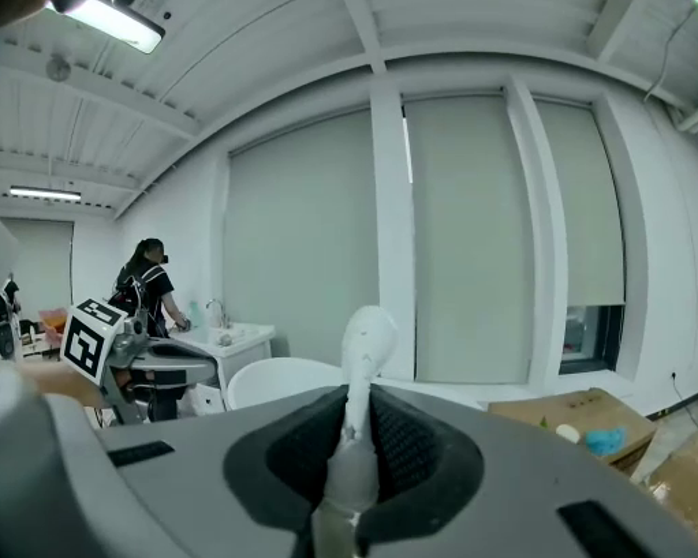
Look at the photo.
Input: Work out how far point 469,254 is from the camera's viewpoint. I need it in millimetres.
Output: 1126
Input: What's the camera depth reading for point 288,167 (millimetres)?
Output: 1469
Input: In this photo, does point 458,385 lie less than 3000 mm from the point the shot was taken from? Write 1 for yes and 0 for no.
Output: 1
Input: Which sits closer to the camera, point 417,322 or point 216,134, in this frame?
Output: point 417,322
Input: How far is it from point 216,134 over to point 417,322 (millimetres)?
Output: 2413
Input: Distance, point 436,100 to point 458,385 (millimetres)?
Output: 1986
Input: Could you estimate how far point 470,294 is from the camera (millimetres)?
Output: 1130
